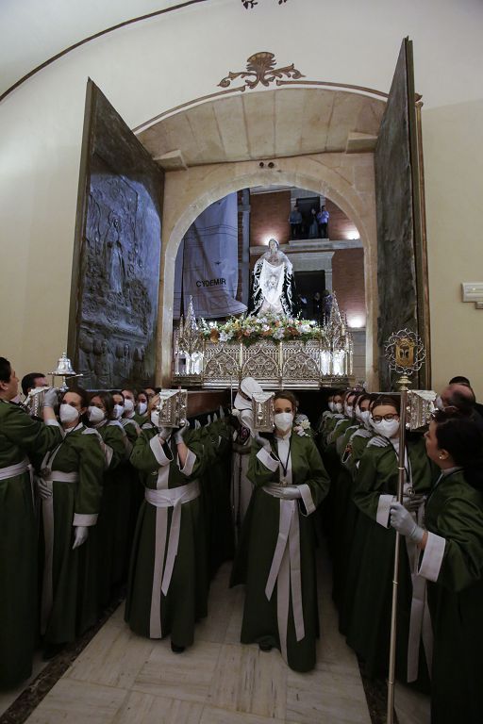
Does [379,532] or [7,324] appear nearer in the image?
[379,532]

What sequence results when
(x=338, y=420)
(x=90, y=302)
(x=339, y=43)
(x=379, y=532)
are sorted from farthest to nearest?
(x=339, y=43) > (x=90, y=302) > (x=338, y=420) > (x=379, y=532)

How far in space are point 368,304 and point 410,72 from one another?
3557 millimetres

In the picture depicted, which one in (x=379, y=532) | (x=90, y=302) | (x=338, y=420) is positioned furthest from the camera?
(x=90, y=302)

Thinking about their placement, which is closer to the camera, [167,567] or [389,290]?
[167,567]

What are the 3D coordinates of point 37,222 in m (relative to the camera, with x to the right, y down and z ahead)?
(-3.77, -2.59, 6.96)

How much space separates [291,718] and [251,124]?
27.4 feet

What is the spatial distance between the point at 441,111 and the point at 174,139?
4.76 m

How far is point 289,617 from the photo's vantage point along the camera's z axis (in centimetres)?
262

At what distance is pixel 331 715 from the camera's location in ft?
7.21

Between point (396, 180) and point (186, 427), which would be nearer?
point (186, 427)

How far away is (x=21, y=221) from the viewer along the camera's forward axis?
277 inches

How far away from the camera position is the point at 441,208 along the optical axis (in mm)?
5789

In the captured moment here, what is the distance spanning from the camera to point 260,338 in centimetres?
722

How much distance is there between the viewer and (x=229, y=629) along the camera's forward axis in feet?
9.72

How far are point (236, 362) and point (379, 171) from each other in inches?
170

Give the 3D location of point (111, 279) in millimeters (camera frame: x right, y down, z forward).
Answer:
(-2051, -1305, 5957)

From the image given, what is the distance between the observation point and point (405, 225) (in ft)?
16.3

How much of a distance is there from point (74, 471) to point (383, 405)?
228 cm

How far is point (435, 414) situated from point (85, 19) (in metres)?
9.11

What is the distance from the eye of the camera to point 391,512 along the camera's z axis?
1.81 meters

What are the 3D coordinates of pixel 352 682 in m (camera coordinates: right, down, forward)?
(0.72, 2.08, 2.44)

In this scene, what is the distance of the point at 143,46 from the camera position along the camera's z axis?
6.95 m
